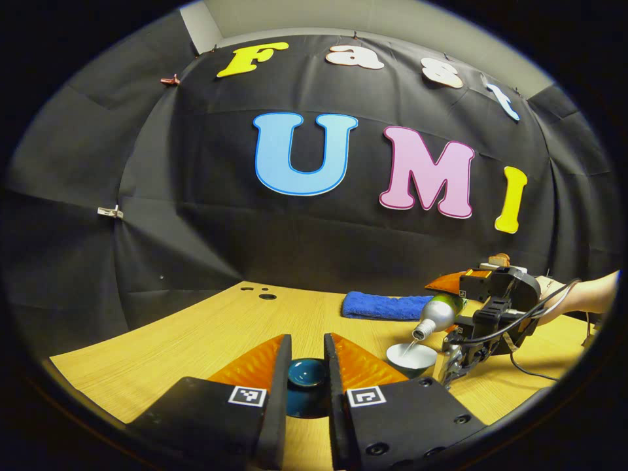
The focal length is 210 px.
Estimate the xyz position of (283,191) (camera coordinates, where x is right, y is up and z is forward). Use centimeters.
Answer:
(-9.5, 15.4, 64.5)

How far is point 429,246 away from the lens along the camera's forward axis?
0.671 metres

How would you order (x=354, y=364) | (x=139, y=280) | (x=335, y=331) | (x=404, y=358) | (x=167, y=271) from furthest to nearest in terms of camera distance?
(x=167, y=271), (x=139, y=280), (x=335, y=331), (x=404, y=358), (x=354, y=364)

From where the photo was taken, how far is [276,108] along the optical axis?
1.994 ft

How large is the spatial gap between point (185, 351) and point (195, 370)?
56mm

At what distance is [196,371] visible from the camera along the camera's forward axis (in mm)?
198

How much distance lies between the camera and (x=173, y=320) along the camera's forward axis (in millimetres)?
332

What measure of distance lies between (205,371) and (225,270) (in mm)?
551

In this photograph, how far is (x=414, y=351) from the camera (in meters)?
0.248

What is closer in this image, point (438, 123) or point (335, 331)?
point (335, 331)

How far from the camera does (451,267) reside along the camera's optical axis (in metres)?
0.678

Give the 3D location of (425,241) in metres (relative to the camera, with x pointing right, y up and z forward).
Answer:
(0.389, -0.020, 0.669)

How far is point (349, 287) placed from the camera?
0.730m

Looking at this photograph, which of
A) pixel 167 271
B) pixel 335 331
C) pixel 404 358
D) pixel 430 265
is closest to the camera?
pixel 404 358

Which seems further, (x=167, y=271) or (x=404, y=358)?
(x=167, y=271)

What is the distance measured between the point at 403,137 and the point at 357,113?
0.184 meters

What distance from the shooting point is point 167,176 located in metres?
0.563

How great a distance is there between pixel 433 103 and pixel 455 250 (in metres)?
0.686

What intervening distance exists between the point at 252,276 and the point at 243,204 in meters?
0.303

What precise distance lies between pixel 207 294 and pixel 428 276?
0.816m

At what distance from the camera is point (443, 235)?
25.95 inches

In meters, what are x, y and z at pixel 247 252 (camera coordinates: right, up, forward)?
(-0.232, -0.068, 0.716)
